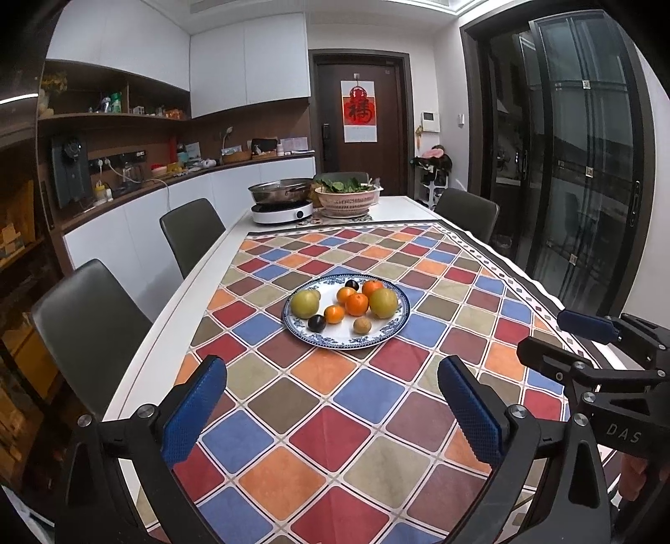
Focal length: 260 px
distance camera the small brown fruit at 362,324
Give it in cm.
38.6 centimeters
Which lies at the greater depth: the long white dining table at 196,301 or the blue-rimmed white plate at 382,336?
the long white dining table
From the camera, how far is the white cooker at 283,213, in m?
0.902 meters
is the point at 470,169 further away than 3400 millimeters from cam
no
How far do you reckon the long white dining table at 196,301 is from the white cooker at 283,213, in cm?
50.8 centimeters
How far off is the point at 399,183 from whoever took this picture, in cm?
249.0 centimeters
